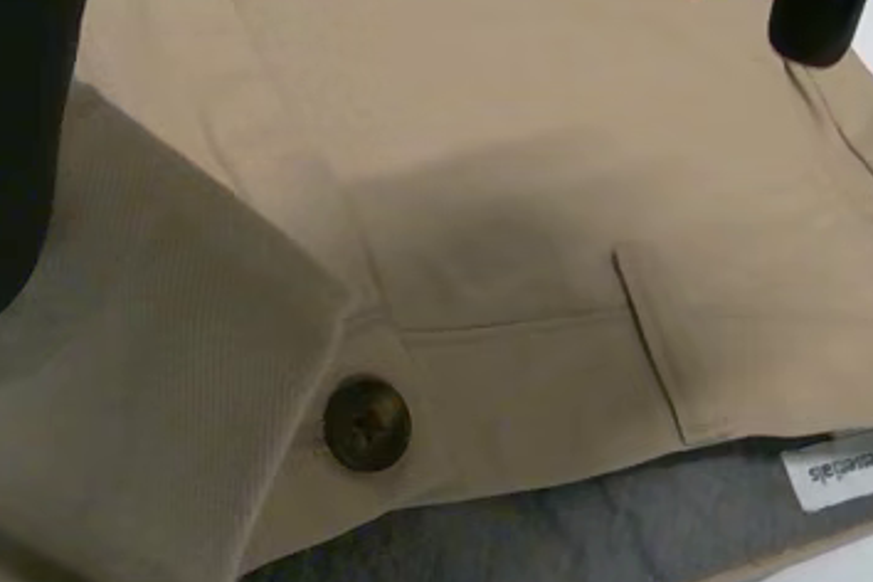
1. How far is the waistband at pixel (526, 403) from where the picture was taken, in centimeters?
22.5
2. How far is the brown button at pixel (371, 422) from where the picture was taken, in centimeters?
19.5
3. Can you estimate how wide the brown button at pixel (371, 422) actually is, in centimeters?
1.8
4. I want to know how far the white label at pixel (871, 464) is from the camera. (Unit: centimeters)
27.5
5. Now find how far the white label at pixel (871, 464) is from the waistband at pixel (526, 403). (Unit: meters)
0.112
